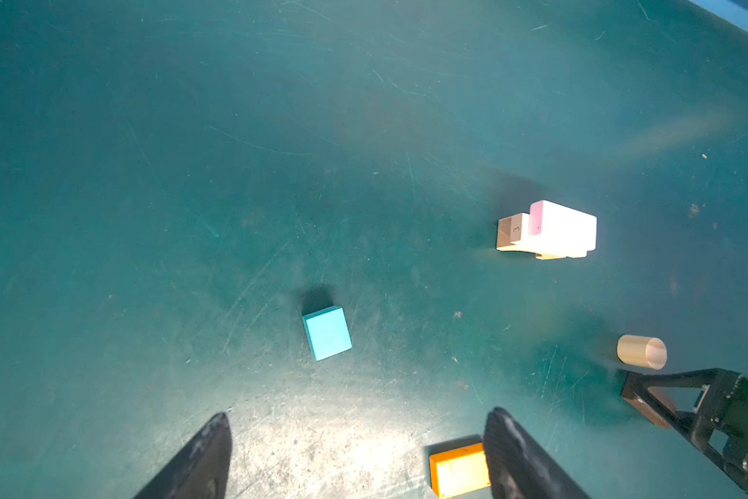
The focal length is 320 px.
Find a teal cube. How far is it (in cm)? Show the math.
Position in the image: (326, 325)
Edges: (308, 339), (347, 326)
Apparent size = √((347 − 308)² + (339 − 326)²) = 41 px
Actual size ≈ 3.1 cm
Distance from the camera = focal length × actual size ÷ apparent size = 320 × 3.1 ÷ 41 = 24.2 cm
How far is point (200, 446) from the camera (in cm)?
7.8
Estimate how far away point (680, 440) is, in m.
0.372
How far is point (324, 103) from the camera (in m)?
0.294
